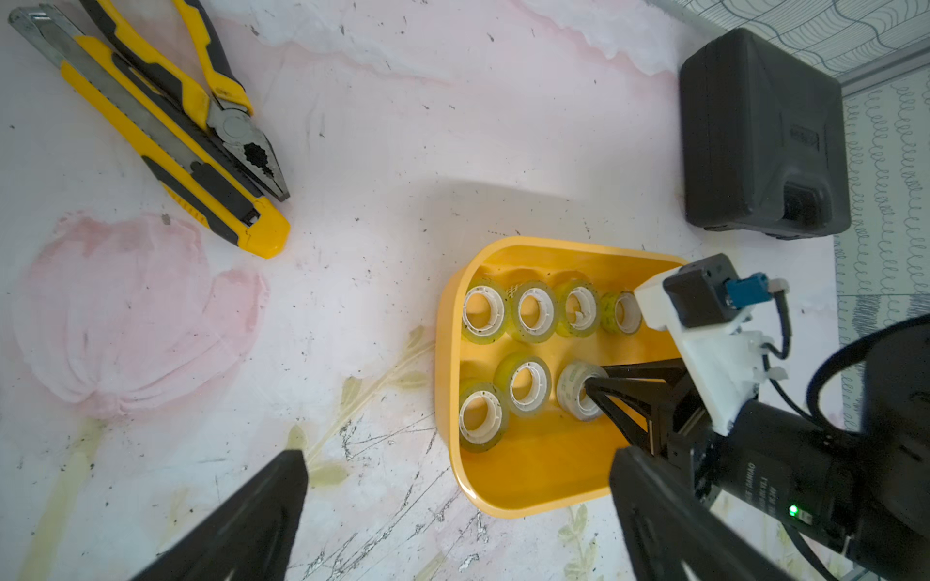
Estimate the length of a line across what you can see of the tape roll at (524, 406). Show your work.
Actual span ≈ 4.9 cm
Edge pixels: (508, 355), (540, 408)
Span in the image = √((540 − 508)² + (408 − 355)²) = 62 px
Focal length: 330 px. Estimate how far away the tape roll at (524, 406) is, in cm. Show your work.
Distance = focal length × actual span ÷ span in the image = 330 × 4.9 ÷ 62 = 26.1 cm
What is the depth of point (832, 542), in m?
0.167
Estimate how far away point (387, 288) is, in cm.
24.0
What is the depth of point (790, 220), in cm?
39.4
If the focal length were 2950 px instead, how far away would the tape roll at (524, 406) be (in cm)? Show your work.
Distance = focal length × actual span ÷ span in the image = 2950 × 4.9 ÷ 62 = 233.1 cm
